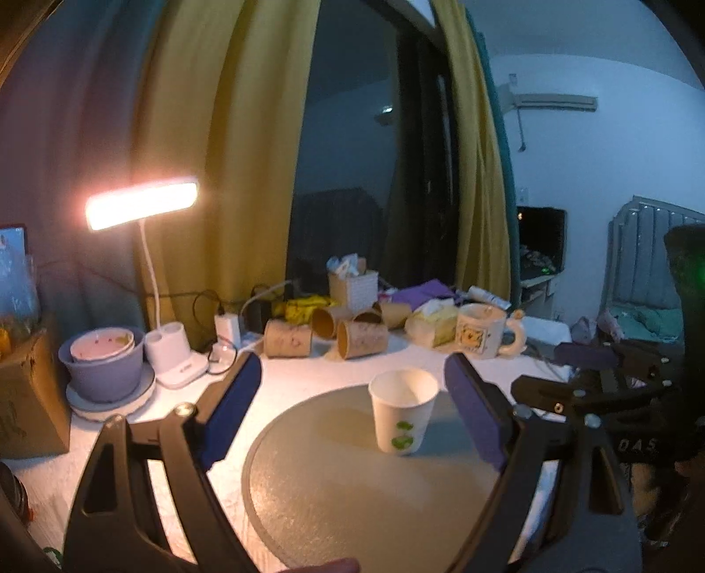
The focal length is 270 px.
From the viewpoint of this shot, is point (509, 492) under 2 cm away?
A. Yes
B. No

B

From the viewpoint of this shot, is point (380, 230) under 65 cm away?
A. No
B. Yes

A

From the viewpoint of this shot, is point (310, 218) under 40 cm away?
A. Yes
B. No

B

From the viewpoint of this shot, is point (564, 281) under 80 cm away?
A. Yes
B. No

B

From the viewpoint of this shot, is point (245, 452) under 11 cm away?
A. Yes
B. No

B

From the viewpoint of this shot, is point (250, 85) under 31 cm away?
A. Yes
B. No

B

